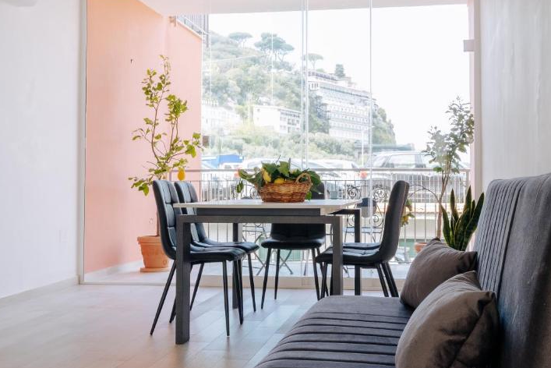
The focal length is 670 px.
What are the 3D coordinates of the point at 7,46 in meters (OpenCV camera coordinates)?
(-2.01, -1.03, 5.07)

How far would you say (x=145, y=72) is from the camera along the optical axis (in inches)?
301

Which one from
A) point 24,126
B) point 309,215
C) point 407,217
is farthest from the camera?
point 407,217

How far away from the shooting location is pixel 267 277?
5488 millimetres

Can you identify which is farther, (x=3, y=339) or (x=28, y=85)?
(x=28, y=85)

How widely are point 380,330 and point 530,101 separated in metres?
1.31

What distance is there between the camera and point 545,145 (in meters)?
2.52

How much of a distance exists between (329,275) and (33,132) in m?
2.81

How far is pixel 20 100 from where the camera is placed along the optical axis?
5242 mm

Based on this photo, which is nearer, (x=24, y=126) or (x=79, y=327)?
(x=79, y=327)

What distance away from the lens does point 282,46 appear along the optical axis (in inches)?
238

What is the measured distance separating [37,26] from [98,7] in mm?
1208

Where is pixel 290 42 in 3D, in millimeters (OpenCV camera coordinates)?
(134, -1275, 6038)

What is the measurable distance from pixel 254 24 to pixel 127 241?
2.76 meters

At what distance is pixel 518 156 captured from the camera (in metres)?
3.27

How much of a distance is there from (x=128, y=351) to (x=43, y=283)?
7.11 feet

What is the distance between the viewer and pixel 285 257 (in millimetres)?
6063

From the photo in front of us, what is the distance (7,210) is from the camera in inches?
200

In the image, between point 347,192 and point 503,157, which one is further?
point 347,192

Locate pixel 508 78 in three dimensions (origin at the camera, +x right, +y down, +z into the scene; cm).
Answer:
(126, -57, 361)

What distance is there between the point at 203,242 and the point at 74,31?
2672 mm

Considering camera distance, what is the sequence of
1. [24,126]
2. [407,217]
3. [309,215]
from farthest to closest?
[407,217], [24,126], [309,215]

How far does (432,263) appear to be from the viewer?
2504 millimetres
